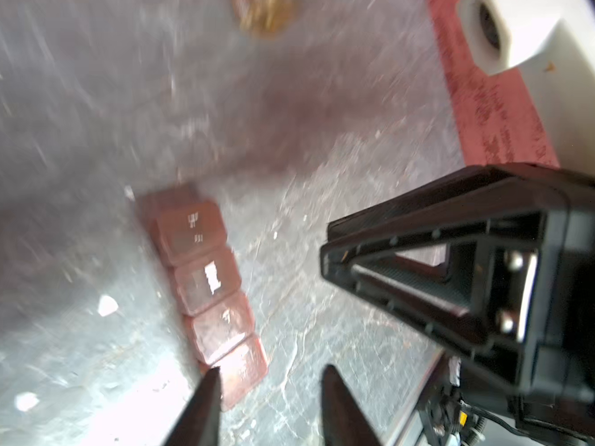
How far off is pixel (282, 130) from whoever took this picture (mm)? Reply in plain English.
Pixel (282, 130) has a depth from the camera of 261 mm.
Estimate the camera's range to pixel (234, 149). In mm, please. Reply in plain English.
Along the camera's viewing axis, pixel (234, 149) is 224 mm out.
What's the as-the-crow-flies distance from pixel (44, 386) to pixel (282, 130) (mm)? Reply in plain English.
Pixel (282, 130) lies at a distance from pixel (44, 386) of about 222 mm.
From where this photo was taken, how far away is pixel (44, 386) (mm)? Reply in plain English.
The distance from the camera to pixel (44, 386) is 135 mm.
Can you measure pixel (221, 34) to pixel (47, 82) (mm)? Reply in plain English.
The estimated distance from pixel (47, 82) to pixel (221, 34) is 127 mm.
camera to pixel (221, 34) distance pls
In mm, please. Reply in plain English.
Along the camera's viewing axis, pixel (221, 34) is 224 mm out.
